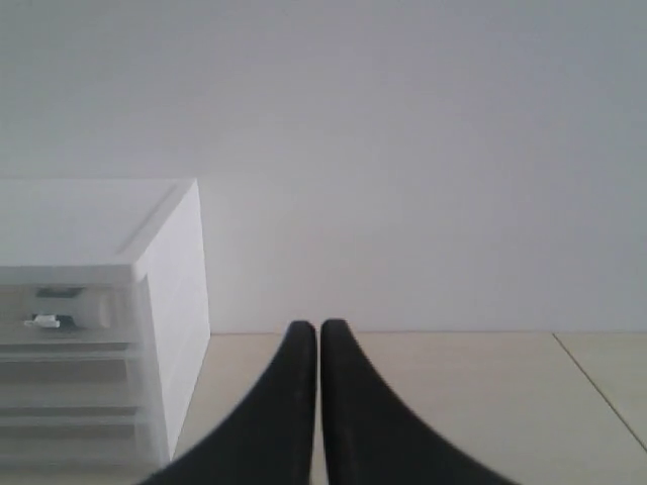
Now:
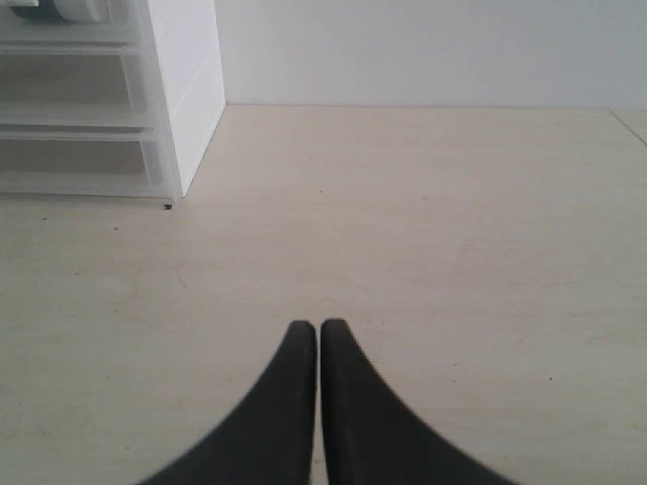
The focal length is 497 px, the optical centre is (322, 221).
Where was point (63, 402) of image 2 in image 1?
out of view
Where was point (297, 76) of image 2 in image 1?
[275, 309]
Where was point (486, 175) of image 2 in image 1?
[448, 417]
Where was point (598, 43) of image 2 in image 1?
[533, 279]
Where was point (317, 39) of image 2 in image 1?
[293, 281]
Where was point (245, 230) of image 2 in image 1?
out of view
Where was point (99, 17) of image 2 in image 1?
[108, 325]
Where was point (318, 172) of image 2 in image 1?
hidden
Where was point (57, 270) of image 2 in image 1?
out of view
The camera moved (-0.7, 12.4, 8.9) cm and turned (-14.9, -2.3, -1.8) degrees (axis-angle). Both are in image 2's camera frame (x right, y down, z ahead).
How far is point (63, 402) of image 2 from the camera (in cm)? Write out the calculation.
Match in image 1: out of view, so can't triangulate
Estimated depth ≈ 30.2 cm
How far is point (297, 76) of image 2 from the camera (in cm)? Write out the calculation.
Match in image 1: (275, 309)
Lens distortion: small
With the camera's turn undone = (275, 309) rotated by (14.9, 2.3, 1.8) degrees = (295, 178)
Shift in y = 178 - 76 = 102 px
Pixels from centre = 178 - 221 = -43 px
Depth = (focal length · move down - pixels from centre · move ahead) / shift = (497 · 12.4 - (-43) · 8.9) / 102 = (6162.8 - (-382.7)) / 102 = 6545.5 / 102 = 64.2 cm
